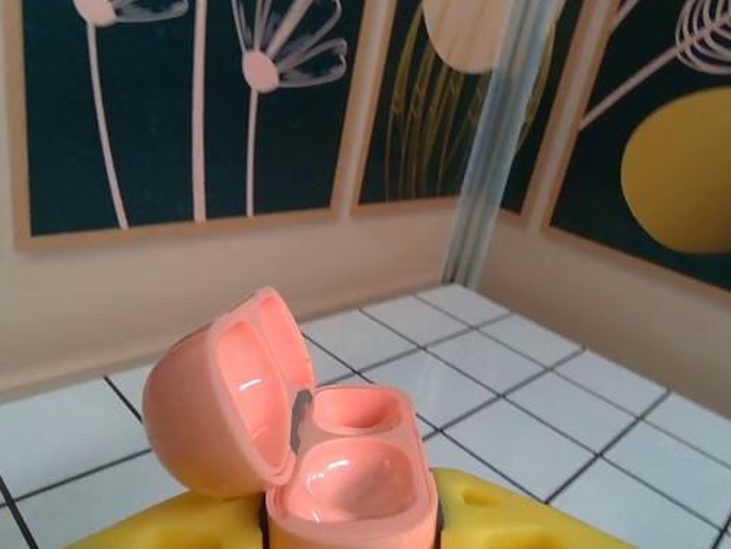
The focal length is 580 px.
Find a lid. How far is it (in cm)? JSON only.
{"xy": [241, 373], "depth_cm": 8.0}
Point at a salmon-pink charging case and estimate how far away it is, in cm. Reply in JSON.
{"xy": [238, 421], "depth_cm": 6.4}
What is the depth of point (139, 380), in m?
0.48
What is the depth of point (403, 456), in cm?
8.1
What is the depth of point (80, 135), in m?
0.42
